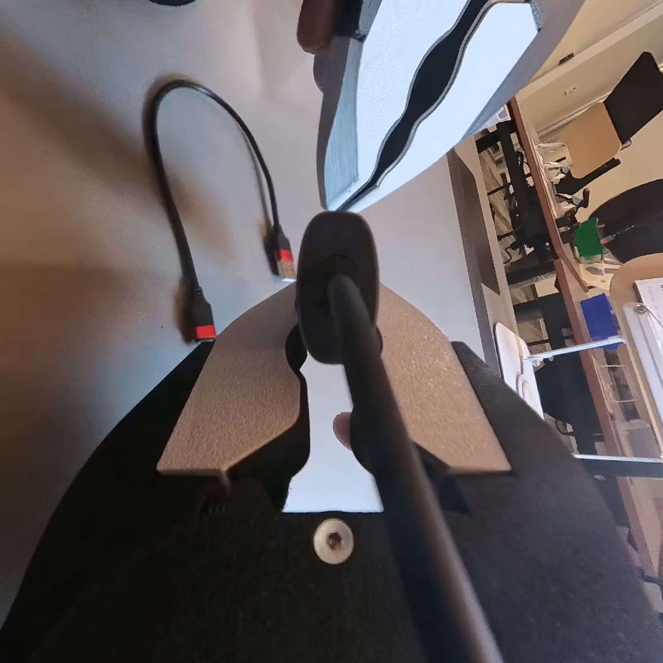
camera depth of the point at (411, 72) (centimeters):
10.0
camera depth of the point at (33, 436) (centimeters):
11.2
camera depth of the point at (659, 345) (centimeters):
37.8
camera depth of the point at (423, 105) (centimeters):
11.1
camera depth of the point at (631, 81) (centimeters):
146.8
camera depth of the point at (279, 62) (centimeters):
25.0
